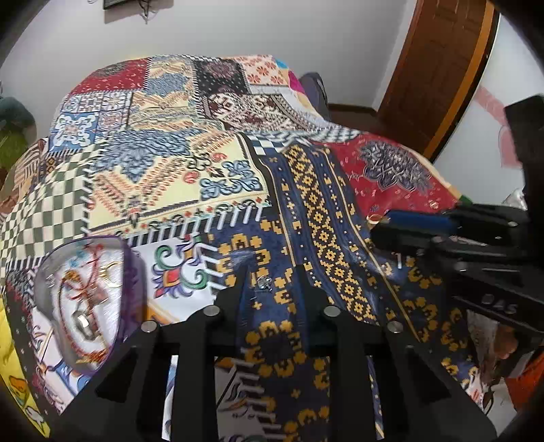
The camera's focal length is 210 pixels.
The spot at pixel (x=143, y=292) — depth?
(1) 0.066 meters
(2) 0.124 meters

(2) 0.124 meters

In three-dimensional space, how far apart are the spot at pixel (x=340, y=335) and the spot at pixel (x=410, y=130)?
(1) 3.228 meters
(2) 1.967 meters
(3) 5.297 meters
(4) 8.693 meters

(2) 1.967 meters

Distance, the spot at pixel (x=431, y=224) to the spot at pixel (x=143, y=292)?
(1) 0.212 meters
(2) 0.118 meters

(1) 0.212 meters

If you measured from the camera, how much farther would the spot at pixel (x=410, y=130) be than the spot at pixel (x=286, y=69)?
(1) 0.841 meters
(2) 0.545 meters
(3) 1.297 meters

(1) 0.841 meters

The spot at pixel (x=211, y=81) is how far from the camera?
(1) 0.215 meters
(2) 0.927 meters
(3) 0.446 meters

(3) 0.446 meters

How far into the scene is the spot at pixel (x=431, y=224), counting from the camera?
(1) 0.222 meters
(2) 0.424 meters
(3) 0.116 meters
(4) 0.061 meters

(3) 0.116 meters

